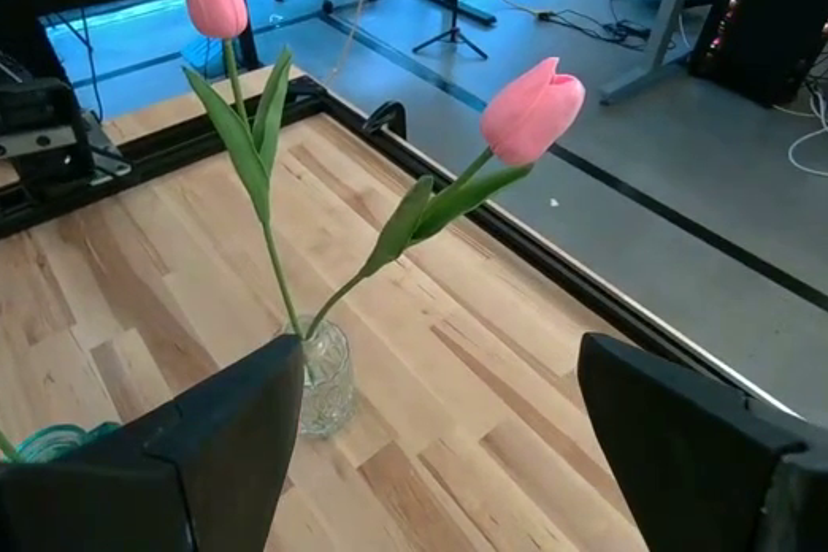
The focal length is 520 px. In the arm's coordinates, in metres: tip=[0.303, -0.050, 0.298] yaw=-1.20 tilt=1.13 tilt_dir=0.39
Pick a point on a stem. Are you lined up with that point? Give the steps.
Stem: pixel (268, 235)
Going straight down, the gripper lands: below the image
Offset right in the image ≈ -0.101 m
Offset up in the image ≈ 0.190 m
Image right, in the arm's axes = (cos(yaw), sin(yaw)) = (cos(-1.20), sin(-1.20)) = (0.362, -0.932)
Image up, in the arm's axes = (-sin(yaw), cos(yaw)) = (0.932, 0.362)
Move = offset right * image right + offset up * image up = -0.101 * (0.362, -0.932) + 0.190 * (0.932, 0.362) = (0.141, 0.163) m
New position = tip + move = (0.303, -0.050) + (0.141, 0.163) = (0.444, 0.113) m
Distance to move = sqrt(0.141^2 + 0.163^2) = 0.216 m
Lined up (within 0.02 m)? 0.216 >= 0.02, so no
